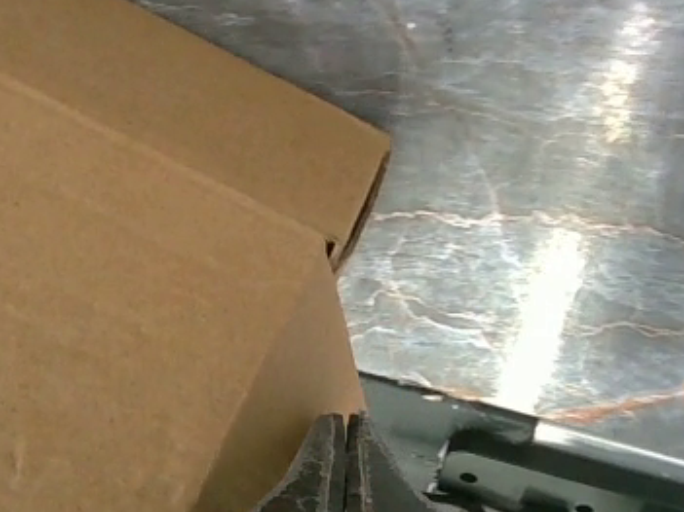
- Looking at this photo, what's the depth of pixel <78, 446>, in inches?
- 4.6 inches
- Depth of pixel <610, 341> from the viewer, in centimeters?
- 21.0 centimeters
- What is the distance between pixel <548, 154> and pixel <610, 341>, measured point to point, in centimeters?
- 6.3 centimeters
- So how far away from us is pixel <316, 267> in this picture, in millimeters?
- 145 millimeters
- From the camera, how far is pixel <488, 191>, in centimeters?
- 19.1 centimeters
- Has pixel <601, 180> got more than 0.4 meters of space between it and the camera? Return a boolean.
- False
